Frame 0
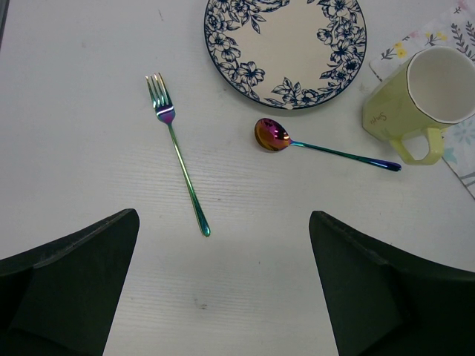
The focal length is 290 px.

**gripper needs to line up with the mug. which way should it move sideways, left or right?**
right

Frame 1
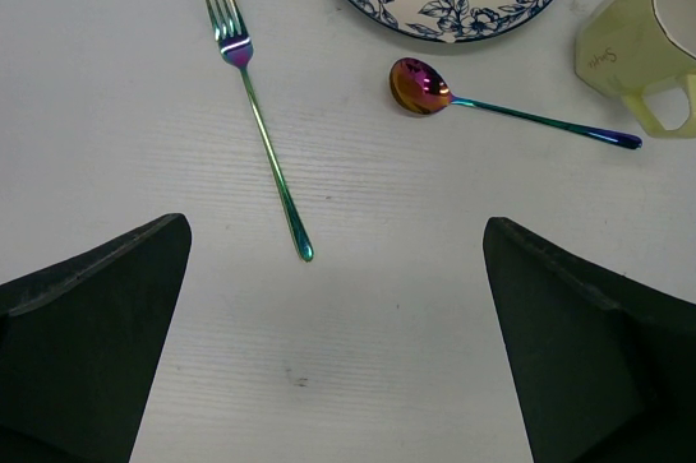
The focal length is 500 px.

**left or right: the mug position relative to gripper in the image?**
right

